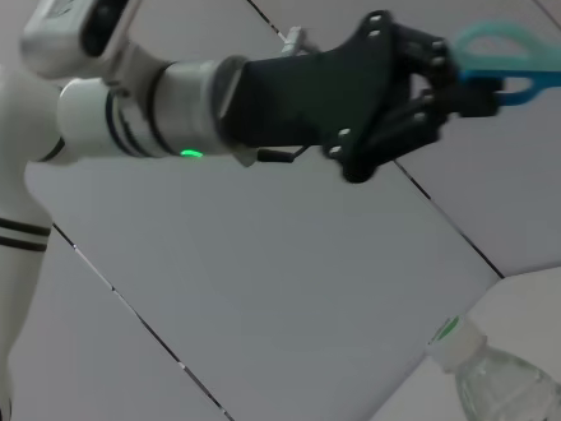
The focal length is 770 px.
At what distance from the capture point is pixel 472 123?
35.20 inches

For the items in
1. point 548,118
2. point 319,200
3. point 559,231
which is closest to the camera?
point 548,118

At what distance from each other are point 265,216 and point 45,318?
0.311 metres

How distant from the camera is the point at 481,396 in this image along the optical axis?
0.453m

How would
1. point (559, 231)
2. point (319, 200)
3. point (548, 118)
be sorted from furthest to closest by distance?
point (319, 200)
point (559, 231)
point (548, 118)

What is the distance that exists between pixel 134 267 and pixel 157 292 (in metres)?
0.044

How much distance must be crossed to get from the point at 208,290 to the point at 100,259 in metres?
0.145

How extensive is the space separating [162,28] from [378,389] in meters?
0.561

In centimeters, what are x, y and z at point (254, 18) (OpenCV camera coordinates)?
(-3.6, -26.2, 104.8)

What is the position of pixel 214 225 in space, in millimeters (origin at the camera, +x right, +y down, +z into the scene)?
(-87, 20, 1018)

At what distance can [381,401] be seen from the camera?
1.044 metres

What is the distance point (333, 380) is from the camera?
1.035 m

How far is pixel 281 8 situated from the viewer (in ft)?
3.325

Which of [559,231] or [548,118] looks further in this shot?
[559,231]

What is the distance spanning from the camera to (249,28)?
1.042 m

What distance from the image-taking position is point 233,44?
1.038 m

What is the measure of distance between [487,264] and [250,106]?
0.719 metres

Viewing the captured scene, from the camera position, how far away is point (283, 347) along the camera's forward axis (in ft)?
3.358

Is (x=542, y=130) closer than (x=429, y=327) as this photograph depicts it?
Yes

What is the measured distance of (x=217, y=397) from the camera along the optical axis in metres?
0.997

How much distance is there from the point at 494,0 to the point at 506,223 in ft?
1.121

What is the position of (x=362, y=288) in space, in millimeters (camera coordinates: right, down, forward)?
(111, 106, 1055)

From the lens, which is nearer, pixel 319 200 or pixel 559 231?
pixel 559 231
